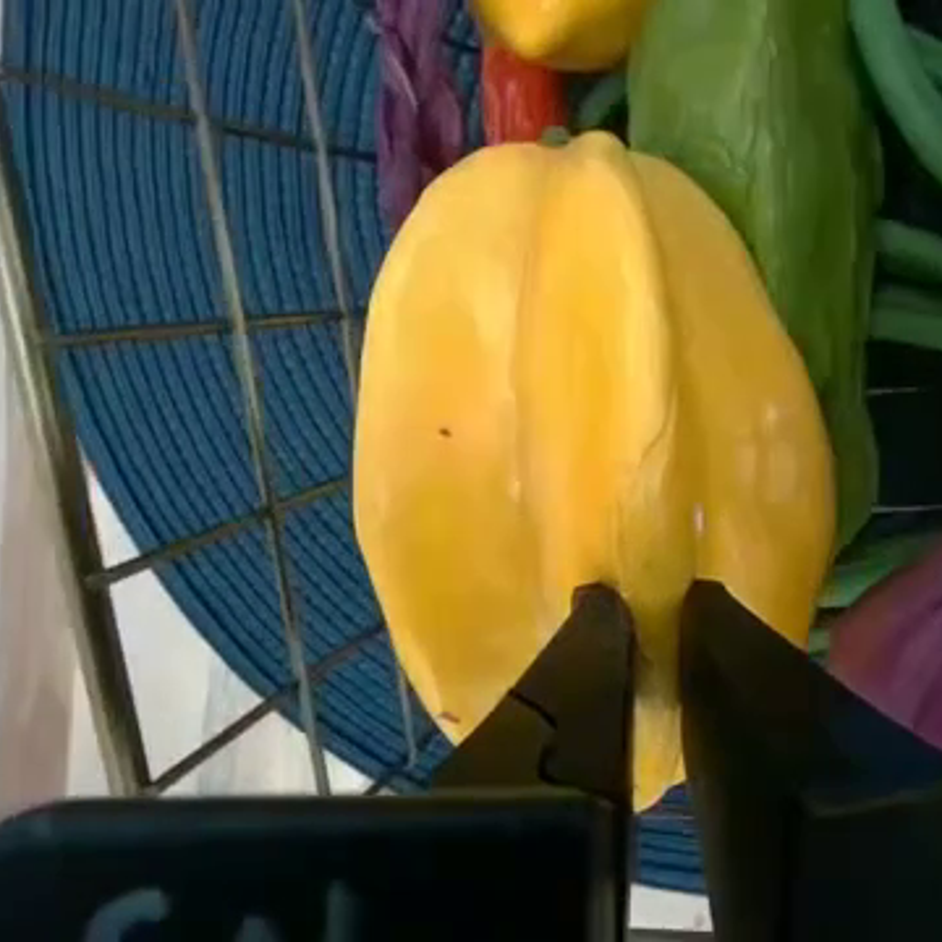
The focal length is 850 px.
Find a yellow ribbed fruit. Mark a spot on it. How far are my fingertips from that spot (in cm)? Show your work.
Where the fingertips would meet: at (643, 628), depth: about 11.0 cm
Yellow ribbed fruit: at (584, 448), depth: about 10.9 cm
Ahead = object depth - fingertip depth = 10.9 - 11.0 = -0.1 cm
Right of the fingertips: about -0.8 cm
Down from the fingertips: about -2.3 cm
Total distance = sqrt(ahead^2 + right^2 + down^2) = sqrt((-0.1)^2 + (-0.8)^2 + (-2.3)^2) = 2.4 cm
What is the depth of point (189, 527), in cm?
23.9
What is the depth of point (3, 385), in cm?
24.0
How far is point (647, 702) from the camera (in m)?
0.10
